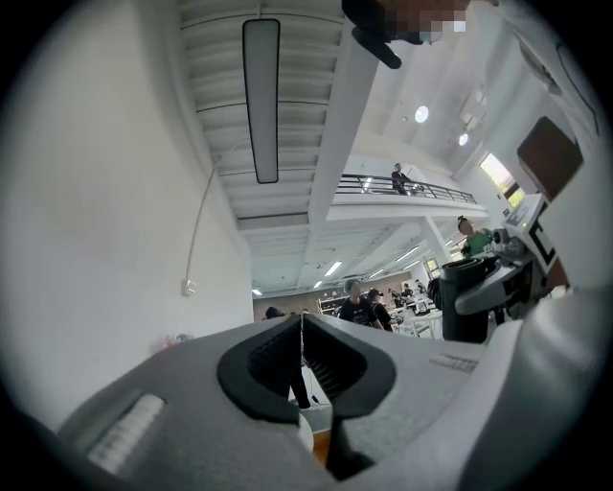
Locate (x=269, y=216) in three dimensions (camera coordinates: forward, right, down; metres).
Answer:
(2.243, -0.544, -0.444)

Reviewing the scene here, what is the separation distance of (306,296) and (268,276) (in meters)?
1.714

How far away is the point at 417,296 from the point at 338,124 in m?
6.712

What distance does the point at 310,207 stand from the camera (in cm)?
212.0

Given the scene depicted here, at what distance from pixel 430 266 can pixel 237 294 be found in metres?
7.090

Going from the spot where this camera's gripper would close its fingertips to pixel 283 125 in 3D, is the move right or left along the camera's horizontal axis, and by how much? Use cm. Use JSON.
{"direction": "left", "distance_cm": 18.9}

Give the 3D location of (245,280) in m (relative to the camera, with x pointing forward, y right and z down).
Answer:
(2.356, -1.002, 0.628)

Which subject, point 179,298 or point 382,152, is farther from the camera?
point 382,152

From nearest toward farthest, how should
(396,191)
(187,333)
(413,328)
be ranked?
(187,333) → (413,328) → (396,191)

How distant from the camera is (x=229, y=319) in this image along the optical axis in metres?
1.350

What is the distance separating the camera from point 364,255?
4470mm

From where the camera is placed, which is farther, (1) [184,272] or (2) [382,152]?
(2) [382,152]

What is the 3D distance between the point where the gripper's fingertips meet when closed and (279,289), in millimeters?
6001

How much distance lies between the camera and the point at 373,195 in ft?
8.036

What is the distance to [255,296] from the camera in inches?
200.51

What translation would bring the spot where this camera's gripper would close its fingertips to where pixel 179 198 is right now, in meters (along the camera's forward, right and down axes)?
(0.621, -0.798, -0.341)

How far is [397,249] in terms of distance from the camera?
466.4 cm

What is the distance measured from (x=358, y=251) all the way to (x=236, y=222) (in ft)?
11.944

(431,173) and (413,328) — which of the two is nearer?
(413,328)

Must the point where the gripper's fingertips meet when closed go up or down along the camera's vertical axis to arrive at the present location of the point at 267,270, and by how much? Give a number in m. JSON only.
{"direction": "down", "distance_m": 0.801}

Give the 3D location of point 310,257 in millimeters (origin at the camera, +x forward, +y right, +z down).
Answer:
(3768, 182, 351)

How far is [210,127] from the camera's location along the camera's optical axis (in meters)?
0.942

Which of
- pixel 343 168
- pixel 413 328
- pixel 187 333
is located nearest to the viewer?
pixel 187 333

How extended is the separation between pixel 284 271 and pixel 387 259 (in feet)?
12.568

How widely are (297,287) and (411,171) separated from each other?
6.290 metres

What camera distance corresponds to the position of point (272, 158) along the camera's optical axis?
1.038 meters

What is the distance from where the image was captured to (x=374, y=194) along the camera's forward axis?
2479 millimetres
